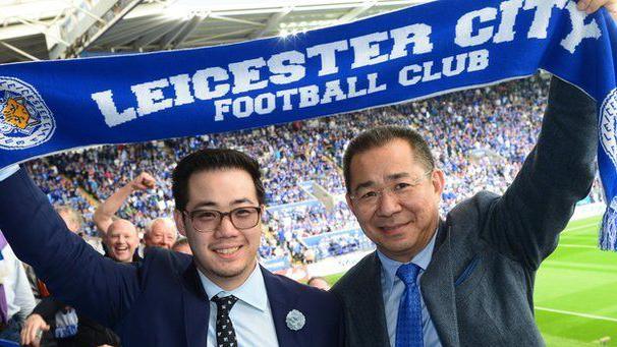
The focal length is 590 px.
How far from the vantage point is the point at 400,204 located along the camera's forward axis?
7.37ft

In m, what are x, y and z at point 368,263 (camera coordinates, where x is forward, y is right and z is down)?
(2.53, 0.25, 0.38)

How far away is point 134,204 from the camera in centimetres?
1934

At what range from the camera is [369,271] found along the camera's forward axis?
2.46 meters

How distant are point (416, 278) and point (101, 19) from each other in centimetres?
1410

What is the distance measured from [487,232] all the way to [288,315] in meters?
0.82

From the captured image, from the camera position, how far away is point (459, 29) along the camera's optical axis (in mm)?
2441

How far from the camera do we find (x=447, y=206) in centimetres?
2280

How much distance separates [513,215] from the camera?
7.14 ft

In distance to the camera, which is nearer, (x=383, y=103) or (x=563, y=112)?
(x=563, y=112)

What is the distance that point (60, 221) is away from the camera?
210 centimetres

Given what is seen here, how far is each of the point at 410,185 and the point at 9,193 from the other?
1.43 metres

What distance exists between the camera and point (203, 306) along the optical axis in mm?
2166

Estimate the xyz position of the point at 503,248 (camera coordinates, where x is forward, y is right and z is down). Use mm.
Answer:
(2215, 730, 282)

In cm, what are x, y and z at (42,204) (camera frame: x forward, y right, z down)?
(206, -93, 11)

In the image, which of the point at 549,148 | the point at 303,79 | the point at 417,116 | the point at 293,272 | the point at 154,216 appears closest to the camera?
the point at 549,148

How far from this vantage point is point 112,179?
2114cm

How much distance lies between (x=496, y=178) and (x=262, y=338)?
26206mm

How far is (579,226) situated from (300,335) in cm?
2013

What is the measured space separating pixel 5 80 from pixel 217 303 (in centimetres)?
116

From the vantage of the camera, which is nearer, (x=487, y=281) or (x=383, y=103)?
(x=487, y=281)

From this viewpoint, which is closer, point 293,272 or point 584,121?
point 584,121

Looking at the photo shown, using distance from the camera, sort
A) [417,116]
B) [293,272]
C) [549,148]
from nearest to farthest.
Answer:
[549,148], [293,272], [417,116]
